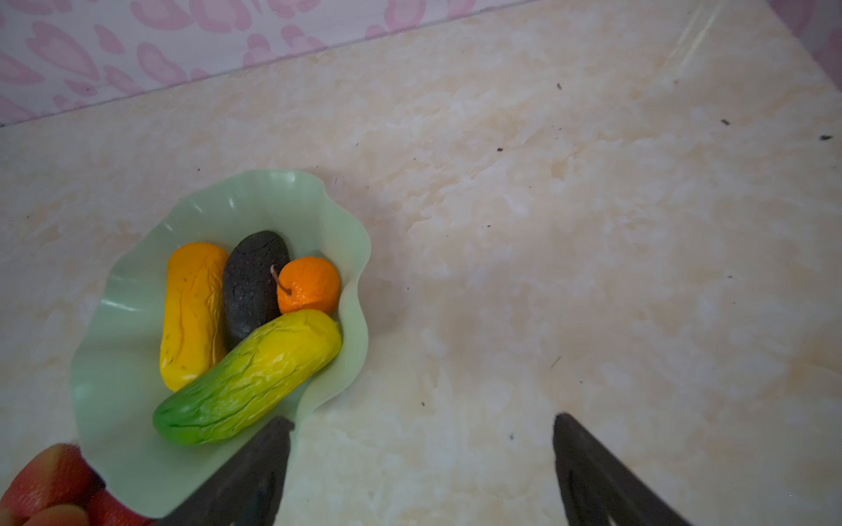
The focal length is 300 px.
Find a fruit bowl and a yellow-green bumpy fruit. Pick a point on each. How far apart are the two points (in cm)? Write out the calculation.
Fruit bowl: pixel (153, 472), depth ~ 18.3 cm
Yellow-green bumpy fruit: pixel (296, 344), depth ~ 19.3 cm
Difference in the image plane ~ 11.2 cm
Depth difference = 19.3 - 18.3 = 1.0 cm
Distance = sqrt(difference in the image plane**2 + depth difference**2) = sqrt(11.2**2 + 1.0**2) = 11.2 cm
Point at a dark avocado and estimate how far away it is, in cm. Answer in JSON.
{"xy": [250, 293], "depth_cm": 22.9}
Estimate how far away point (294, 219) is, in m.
0.259
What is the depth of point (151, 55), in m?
0.436
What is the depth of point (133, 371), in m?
0.224
